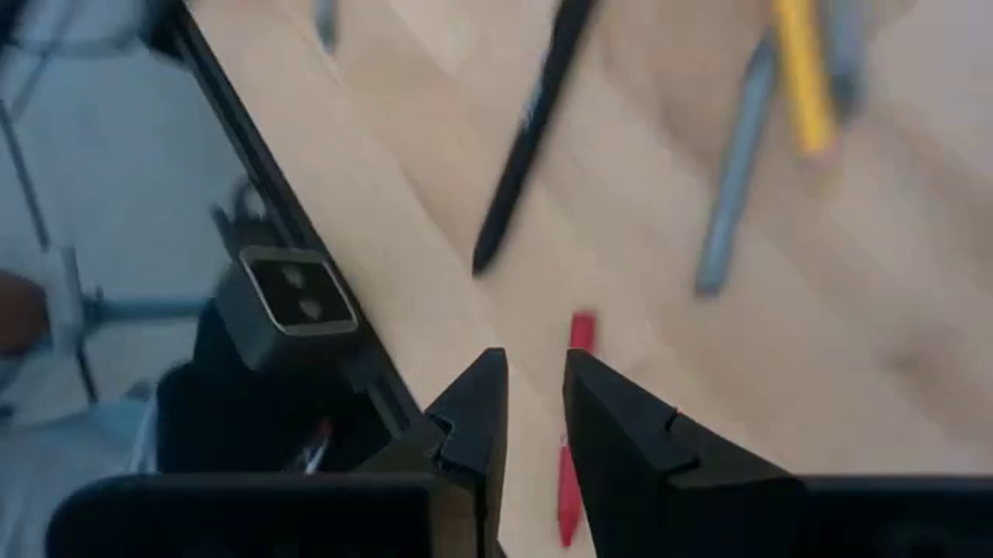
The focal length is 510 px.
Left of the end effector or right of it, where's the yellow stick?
Right.
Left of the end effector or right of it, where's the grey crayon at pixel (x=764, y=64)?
Right.
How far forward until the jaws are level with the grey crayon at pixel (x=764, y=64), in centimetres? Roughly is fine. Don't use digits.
Eight centimetres.
